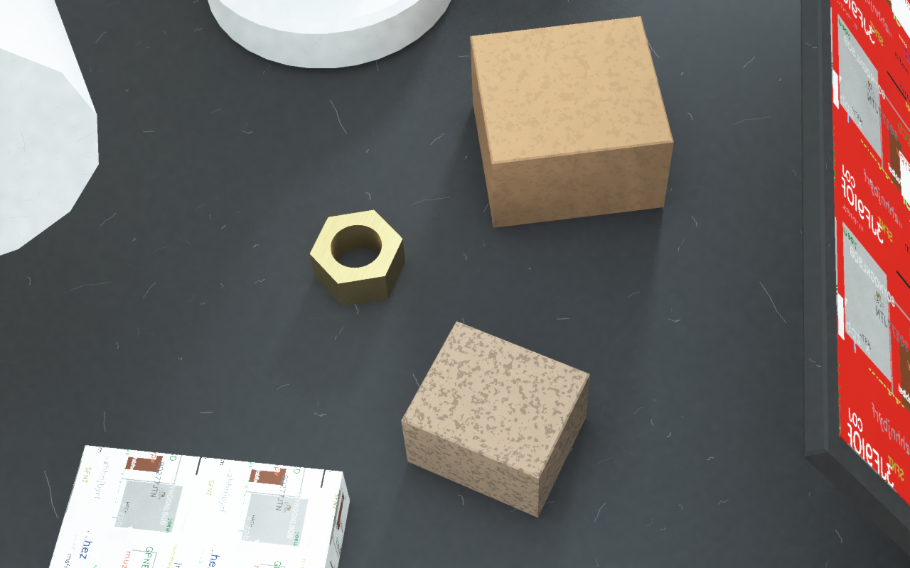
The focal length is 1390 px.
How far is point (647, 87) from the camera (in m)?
0.66
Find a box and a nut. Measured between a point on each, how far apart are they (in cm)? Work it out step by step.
Box: at (570, 121), depth ≈ 65.0 cm
Nut: at (350, 238), depth ≈ 67.2 cm
Difference in the image plane ≈ 11.8 cm
Depth difference = 67.2 - 65.0 = 2.2 cm
Distance = √(difference in the image plane² + depth difference²) = √(11.8² + 2.2²) = 12.0 cm
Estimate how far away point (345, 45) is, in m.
0.72
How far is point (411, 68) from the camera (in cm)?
74.1
